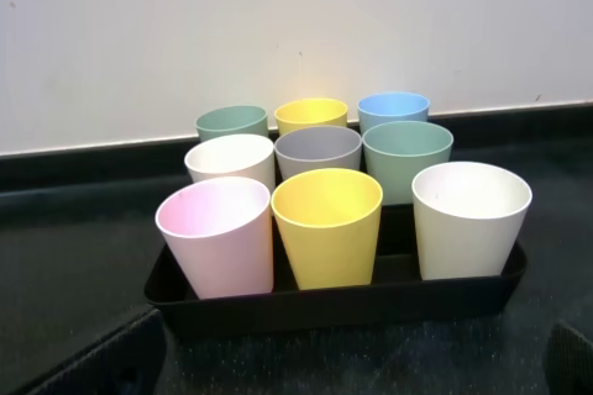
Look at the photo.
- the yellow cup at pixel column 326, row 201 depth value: 32.8 cm
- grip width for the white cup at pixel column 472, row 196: 7.4 cm
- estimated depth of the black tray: 28.9 cm
